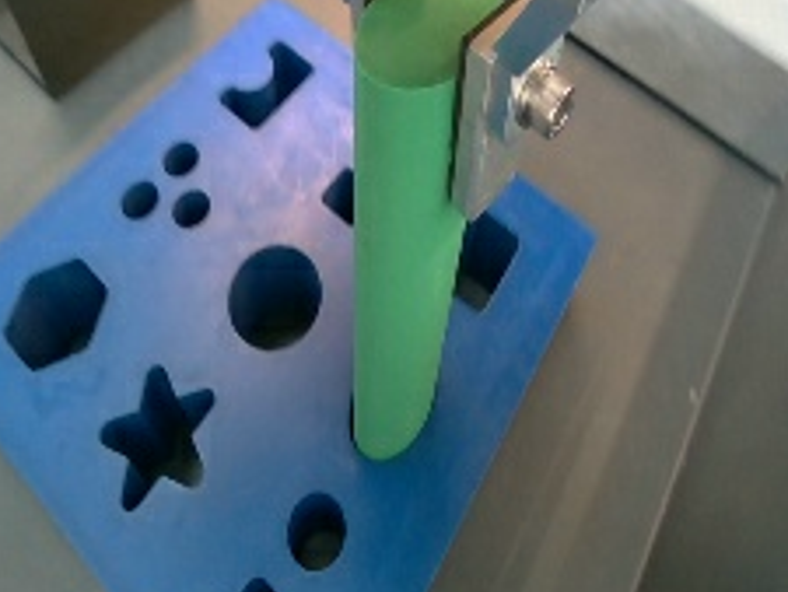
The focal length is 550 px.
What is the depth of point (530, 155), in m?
0.374
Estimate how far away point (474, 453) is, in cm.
23.7
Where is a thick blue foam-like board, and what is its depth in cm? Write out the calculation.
Location: (96, 338)
Edge pixels: (43, 203), (460, 513)
Apparent size = √((460 − 43)² + (513 − 203)²) = 520 px
Actual size ≈ 23.1 cm
Distance from the camera = focal length × actual size / apparent size = 550 × 23.1 / 520 = 24.4 cm
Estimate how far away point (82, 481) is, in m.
0.220
